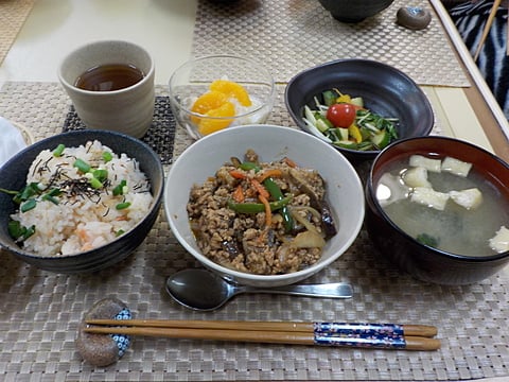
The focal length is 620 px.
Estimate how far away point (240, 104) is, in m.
0.555
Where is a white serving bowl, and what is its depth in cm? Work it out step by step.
Position in the image: (267, 151)
Edge pixels: (168, 178), (363, 200)
Apparent span = sqrt((363 - 168)**2 + (200 - 178)**2) = 196 px
Actual span ~ 15.2 cm
Depth = focal length * actual span / apparent span = 620 * 15.2 / 196 = 48.1 cm
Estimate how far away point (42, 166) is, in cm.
45.7
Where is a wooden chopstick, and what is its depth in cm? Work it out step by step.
Position in the image: (277, 332)
Edge pixels: (83, 329), (439, 342)
Apparent span = sqrt((439 - 83)**2 + (342 - 329)**2) = 356 px
Actual span ~ 24.1 cm
Depth = focal length * actual span / apparent span = 620 * 24.1 / 356 = 42.0 cm
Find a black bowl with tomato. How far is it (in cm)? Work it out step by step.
Position in the image: (358, 106)
Edge pixels: (285, 96), (433, 116)
Apparent span = sqrt((433 - 285)**2 + (116 - 96)**2) = 149 px
Actual span ~ 13.6 cm
Depth = focal length * actual span / apparent span = 620 * 13.6 / 149 = 56.6 cm
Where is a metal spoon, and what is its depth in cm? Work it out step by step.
Position in the image: (224, 291)
Edge pixels: (167, 289), (351, 291)
Apparent span = sqrt((351 - 167)**2 + (291 - 289)**2) = 184 px
Actual span ~ 13.1 cm
Depth = focal length * actual span / apparent span = 620 * 13.1 / 184 = 44.1 cm
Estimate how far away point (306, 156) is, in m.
0.497
